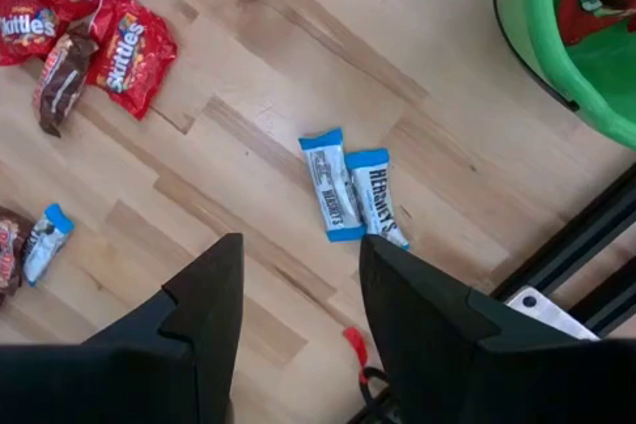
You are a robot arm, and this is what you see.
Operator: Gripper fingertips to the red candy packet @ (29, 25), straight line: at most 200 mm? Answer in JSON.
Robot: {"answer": false}
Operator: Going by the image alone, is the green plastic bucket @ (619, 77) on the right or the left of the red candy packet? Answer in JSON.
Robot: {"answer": "right"}
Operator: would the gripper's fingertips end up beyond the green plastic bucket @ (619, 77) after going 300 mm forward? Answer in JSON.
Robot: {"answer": true}
